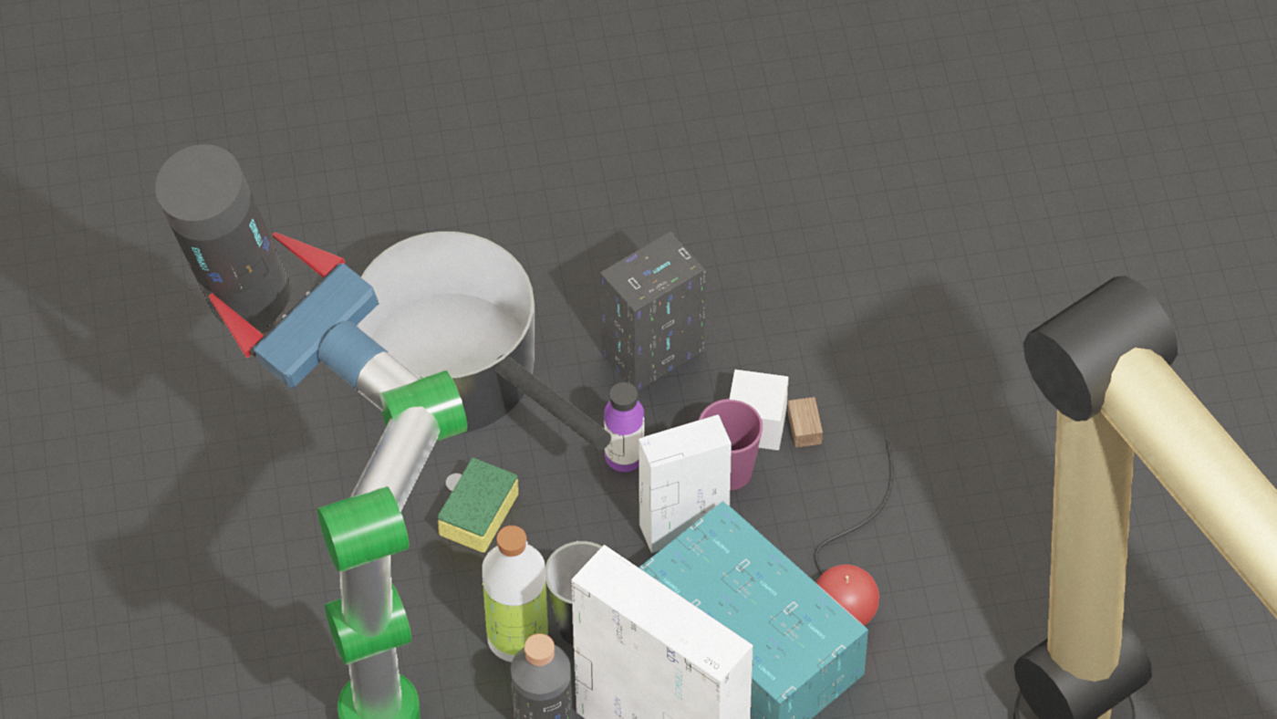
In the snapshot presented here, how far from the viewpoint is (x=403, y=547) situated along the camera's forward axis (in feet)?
12.002

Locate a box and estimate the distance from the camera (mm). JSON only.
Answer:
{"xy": [652, 310], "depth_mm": 4155}

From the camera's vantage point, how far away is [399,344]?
4296 mm

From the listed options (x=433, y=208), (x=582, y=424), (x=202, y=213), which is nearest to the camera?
(x=202, y=213)

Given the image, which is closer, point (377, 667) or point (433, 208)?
point (377, 667)

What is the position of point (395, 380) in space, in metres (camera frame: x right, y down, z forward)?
(-0.243, 0.021, 3.790)

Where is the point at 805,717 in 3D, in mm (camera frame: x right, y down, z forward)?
(177, 379, 4009)

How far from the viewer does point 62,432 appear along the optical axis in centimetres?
423.6

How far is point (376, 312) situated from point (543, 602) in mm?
466

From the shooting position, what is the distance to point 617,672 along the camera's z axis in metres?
3.888

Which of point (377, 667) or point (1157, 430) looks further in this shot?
point (377, 667)

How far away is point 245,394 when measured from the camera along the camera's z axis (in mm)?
4263

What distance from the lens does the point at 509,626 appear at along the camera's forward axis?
400.3cm

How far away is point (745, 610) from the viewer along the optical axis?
3989 millimetres

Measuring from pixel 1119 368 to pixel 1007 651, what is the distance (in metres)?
0.687

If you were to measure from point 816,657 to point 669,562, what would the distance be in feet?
0.631

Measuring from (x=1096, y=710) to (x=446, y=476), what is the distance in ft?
2.583

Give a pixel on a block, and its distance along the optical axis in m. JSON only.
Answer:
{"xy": [764, 401], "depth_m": 4.183}

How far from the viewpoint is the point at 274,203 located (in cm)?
441.5
